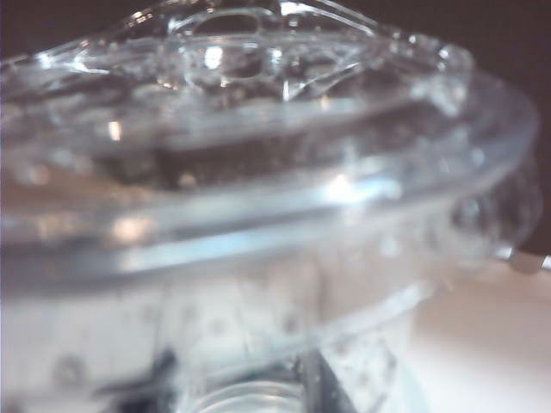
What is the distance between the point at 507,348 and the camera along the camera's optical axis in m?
0.263

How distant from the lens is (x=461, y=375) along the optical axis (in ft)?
0.818

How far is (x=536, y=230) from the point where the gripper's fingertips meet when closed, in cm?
27.3

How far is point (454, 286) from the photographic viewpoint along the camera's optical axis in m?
0.309

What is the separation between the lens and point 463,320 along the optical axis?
282mm

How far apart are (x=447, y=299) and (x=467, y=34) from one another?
18.5 centimetres

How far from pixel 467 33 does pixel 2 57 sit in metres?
0.434

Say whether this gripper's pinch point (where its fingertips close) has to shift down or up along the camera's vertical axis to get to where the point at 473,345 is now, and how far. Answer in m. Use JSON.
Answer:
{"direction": "down", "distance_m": 0.058}

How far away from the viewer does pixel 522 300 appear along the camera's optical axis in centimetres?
29.4

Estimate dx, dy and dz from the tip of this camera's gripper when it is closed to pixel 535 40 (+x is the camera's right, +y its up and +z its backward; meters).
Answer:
(0.149, 0.128, -0.119)

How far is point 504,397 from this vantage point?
0.237 m

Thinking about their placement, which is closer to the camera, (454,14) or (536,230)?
(454,14)

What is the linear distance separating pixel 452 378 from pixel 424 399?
0.025 m

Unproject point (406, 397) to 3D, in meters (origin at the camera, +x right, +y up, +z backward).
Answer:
(0.077, -0.117, -0.240)

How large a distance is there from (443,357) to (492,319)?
0.170 ft

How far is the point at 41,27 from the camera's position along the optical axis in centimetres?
36.5

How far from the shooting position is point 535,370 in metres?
0.249

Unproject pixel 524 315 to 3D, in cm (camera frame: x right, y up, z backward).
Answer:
(17.6, -7.9, -28.3)

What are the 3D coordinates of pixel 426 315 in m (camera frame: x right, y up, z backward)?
(0.107, -0.081, -0.288)

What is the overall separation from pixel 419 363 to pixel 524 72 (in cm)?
19.0

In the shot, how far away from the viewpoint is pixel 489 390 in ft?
0.790

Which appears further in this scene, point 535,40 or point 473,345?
point 473,345
